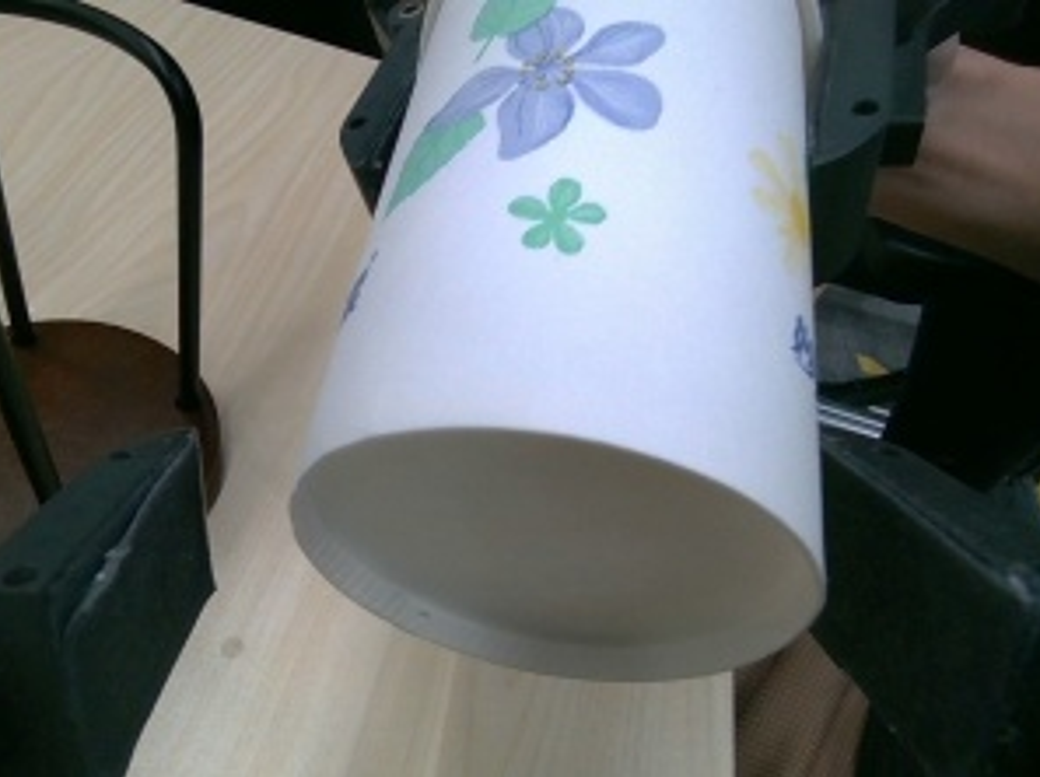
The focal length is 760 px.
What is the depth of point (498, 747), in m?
0.213
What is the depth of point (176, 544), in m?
0.088
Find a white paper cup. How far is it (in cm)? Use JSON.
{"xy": [558, 502], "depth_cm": 7.0}
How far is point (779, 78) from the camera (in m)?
0.087
